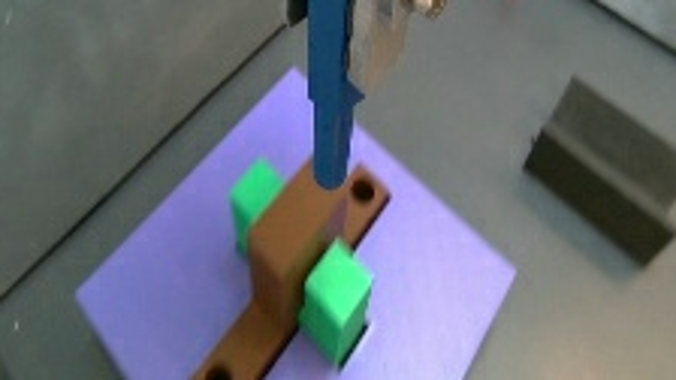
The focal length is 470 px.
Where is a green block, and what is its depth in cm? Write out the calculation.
Pixel: (339, 285)
Edges: (306, 295), (365, 307)
Span in pixels = √((365 − 306)² + (307 − 295)²) = 60 px
Actual span ≈ 3.7 cm
Distance from the camera = focal length × actual span ÷ span in pixels = 470 × 3.7 ÷ 60 = 29.0 cm
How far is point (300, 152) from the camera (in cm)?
40.0
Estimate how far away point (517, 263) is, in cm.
41.5
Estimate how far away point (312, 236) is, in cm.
27.4
